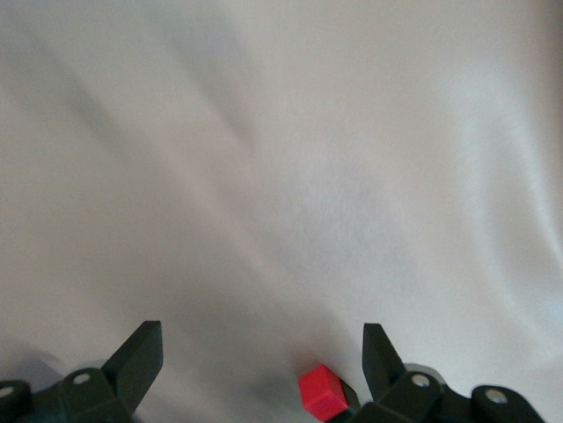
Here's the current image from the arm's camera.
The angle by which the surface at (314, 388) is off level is 83°.
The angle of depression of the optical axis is 63°.
